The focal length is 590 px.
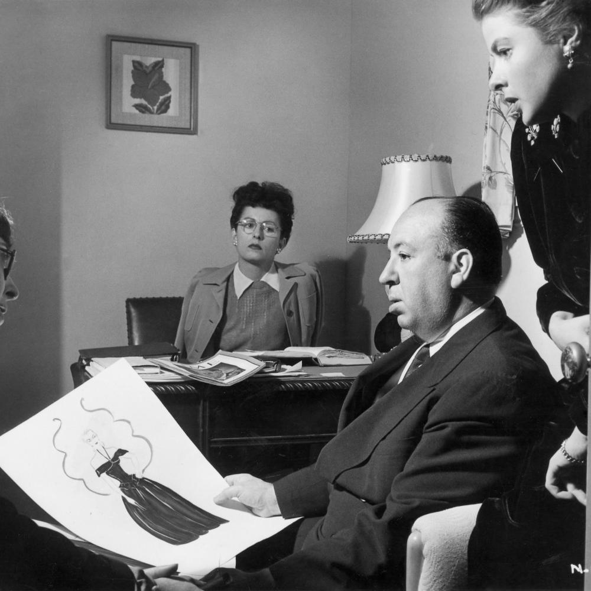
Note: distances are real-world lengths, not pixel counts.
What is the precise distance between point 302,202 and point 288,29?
1.76ft

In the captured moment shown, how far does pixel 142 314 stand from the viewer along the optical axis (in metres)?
1.96

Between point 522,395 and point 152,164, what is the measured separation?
1454mm

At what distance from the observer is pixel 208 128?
1.87 metres

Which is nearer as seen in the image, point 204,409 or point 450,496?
point 450,496

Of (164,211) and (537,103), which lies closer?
(537,103)

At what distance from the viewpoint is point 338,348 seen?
1931mm

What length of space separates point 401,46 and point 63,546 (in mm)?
1130

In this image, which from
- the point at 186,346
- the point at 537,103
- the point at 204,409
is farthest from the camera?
the point at 186,346

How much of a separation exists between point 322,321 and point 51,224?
92 centimetres

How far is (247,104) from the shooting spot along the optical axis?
1.77 meters

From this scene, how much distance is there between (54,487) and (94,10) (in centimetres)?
120

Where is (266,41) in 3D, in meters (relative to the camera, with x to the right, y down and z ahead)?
(-0.08, -0.70, 1.63)

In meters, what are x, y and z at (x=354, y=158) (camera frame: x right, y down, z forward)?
(0.17, -0.40, 1.73)

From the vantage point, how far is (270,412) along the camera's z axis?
1370 millimetres

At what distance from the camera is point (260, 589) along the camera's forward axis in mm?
739

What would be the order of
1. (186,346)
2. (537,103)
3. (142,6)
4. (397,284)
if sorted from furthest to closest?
1. (186,346)
2. (142,6)
3. (397,284)
4. (537,103)

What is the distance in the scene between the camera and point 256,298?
1925 millimetres

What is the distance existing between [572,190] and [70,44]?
1499mm

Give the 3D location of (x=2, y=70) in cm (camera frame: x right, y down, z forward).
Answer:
(-76, -58, 153)

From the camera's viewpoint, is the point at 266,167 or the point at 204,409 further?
the point at 266,167

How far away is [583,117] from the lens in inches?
26.3

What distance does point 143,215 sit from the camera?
6.29 ft
